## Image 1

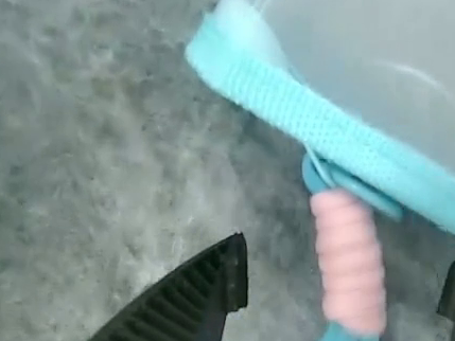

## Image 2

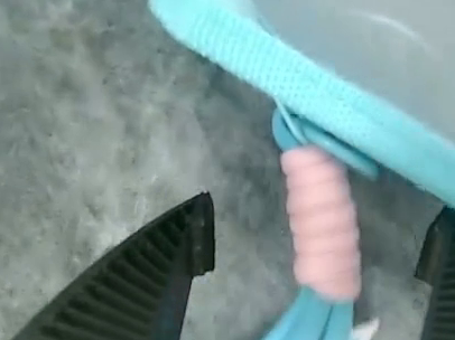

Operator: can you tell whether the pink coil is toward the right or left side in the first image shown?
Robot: Right.
